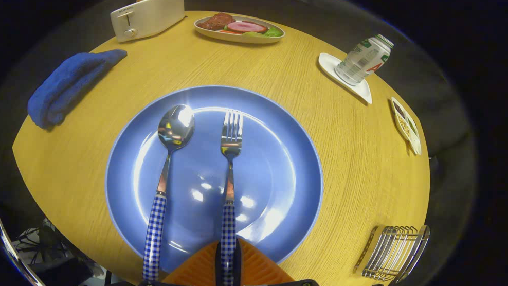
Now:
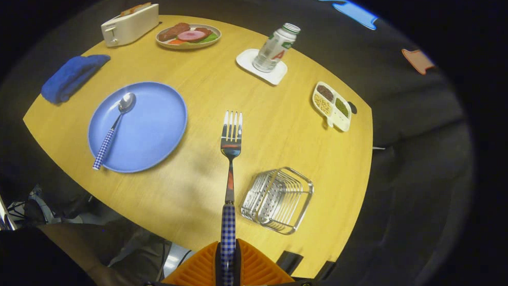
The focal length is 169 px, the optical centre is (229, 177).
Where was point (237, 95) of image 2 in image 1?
[346, 119]
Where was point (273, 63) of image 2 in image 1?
[364, 76]
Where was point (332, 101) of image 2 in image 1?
[406, 121]
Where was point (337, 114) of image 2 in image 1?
[412, 136]
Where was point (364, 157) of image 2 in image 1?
[427, 178]
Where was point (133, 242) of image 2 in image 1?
out of view
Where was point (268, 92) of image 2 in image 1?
[367, 114]
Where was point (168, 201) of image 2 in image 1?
out of view
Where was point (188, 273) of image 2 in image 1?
on the gripper
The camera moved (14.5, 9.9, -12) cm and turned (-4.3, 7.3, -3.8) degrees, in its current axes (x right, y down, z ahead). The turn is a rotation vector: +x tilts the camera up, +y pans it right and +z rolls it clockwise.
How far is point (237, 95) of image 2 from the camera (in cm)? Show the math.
Match in image 1: (346, 119)
Lens distortion: too large to triangulate
Estimated depth ~ 33.7 cm
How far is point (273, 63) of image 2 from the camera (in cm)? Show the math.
Match in image 1: (364, 76)
Lens distortion: too large to triangulate
Estimated depth ~ 31.5 cm
